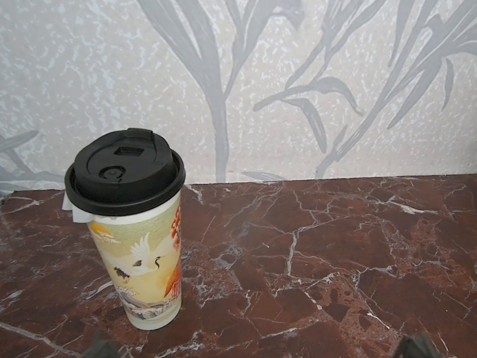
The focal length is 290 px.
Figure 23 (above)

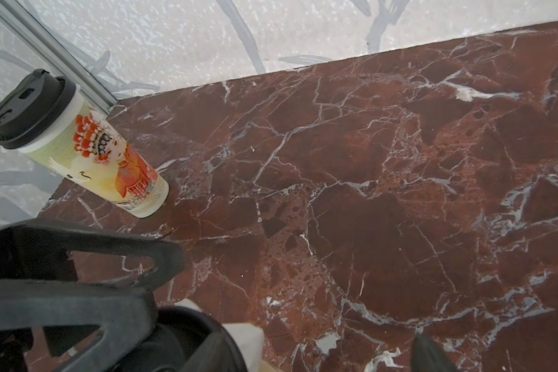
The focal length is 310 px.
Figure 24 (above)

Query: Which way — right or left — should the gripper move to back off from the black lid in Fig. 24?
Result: right
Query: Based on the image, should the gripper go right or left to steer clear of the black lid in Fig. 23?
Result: right
